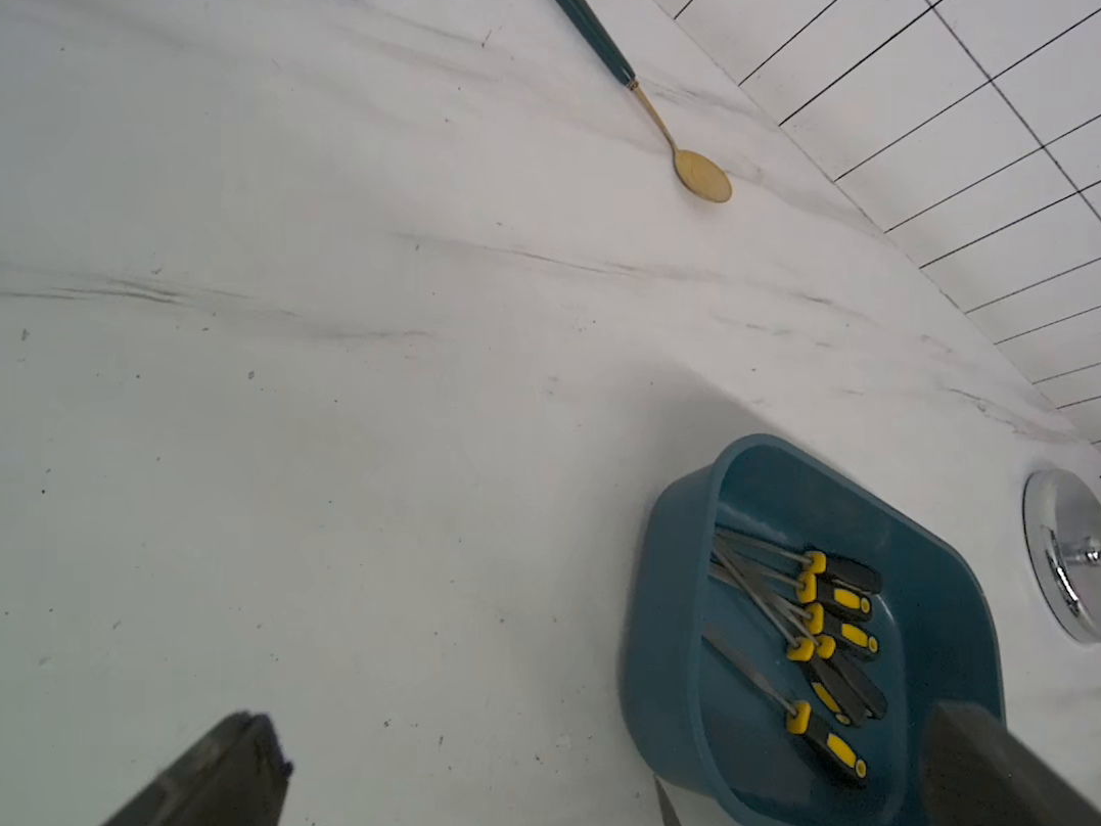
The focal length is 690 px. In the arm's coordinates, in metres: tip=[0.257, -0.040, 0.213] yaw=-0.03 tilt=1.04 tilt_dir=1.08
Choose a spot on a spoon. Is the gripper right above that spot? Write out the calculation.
Spoon: at (701, 176)
Going straight down, the gripper lands at: (237, 694)
Error right in the image ≈ 0.249 m
Error up in the image ≈ 0.308 m
Image right, in the arm's axes = (cos(yaw), sin(yaw)) = (cos(-0.03), sin(-0.03)) = (1.000, -0.030)
Image up, in the arm's axes = (-sin(yaw), cos(yaw)) = (0.030, 1.000)
Move = error right × image right + error up × image up = 0.249 × (1.000, -0.030) + 0.308 × (0.030, 1.000) = (0.258, 0.301) m
New position = tip + move = (0.257, -0.040) + (0.258, 0.301) = (0.515, 0.261) m
Length of the move = √(0.258² + 0.301²) = 0.396 m
Lined up (within 0.02 m)? 0.396 ≥ 0.02, so no
